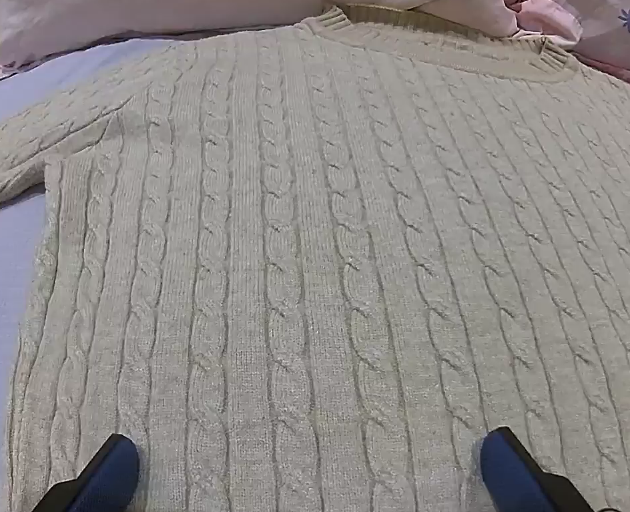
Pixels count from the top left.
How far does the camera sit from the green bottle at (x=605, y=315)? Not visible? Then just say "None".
None
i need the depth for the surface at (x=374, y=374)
11.9 centimeters
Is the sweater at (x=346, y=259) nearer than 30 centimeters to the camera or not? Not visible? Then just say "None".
yes
